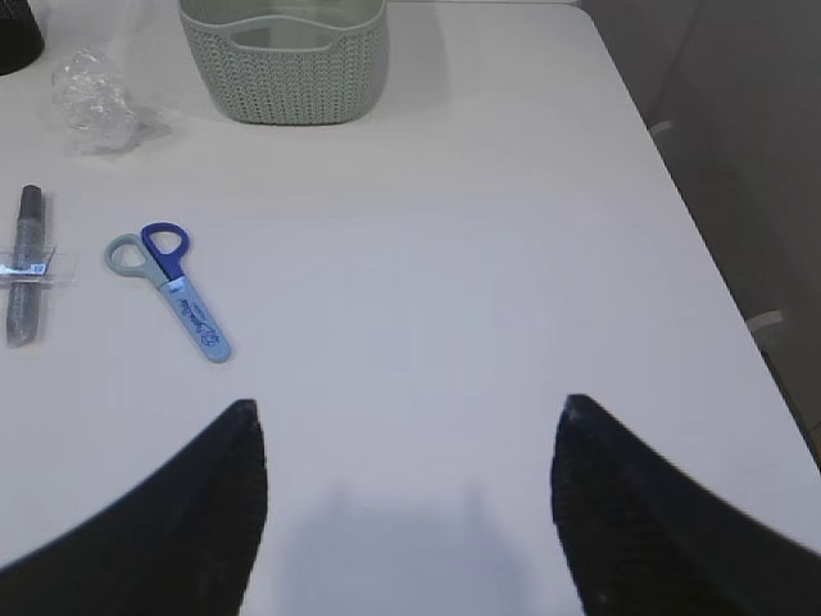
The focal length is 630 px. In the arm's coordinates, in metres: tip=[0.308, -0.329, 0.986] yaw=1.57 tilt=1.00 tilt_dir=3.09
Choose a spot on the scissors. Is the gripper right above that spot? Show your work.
Scissors: pixel (160, 268)
Where the gripper would land: (363, 586)
Offset right in the image ≈ -0.136 m
Offset up in the image ≈ 0.191 m
Image right, in the arm's axes = (cos(yaw), sin(yaw)) = (cos(1.57), sin(1.57)) = (0.001, 1.000)
Image up, in the arm's axes = (-sin(yaw), cos(yaw)) = (-1.000, 0.001)
Move = offset right * image right + offset up * image up = -0.136 * (0.001, 1.000) + 0.191 * (-1.000, 0.001) = (-0.191, -0.136) m
Goal = tip + move = (0.308, -0.329) + (-0.191, -0.136) = (0.117, -0.465) m
Distance to move = sqrt((-0.191)^2 + (-0.136)^2) = 0.234 m
Lined up (within 0.02 m)? 0.234 >= 0.02, so no
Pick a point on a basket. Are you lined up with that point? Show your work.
Basket: pixel (277, 60)
Where the gripper would land: (363, 586)
Offset right in the image ≈ -0.071 m
Offset up in the image ≈ 0.340 m
Image right, in the arm's axes = (cos(yaw), sin(yaw)) = (cos(1.57), sin(1.57)) = (0.001, 1.000)
Image up, in the arm's axes = (-sin(yaw), cos(yaw)) = (-1.000, 0.001)
Move = offset right * image right + offset up * image up = -0.071 * (0.001, 1.000) + 0.340 * (-1.000, 0.001) = (-0.340, -0.071) m
Goal = tip + move = (0.308, -0.329) + (-0.340, -0.071) = (-0.032, -0.400) m
Distance to move = sqrt((-0.340)^2 + (-0.071)^2) = 0.347 m
Lined up (within 0.02 m)? 0.347 >= 0.02, so no
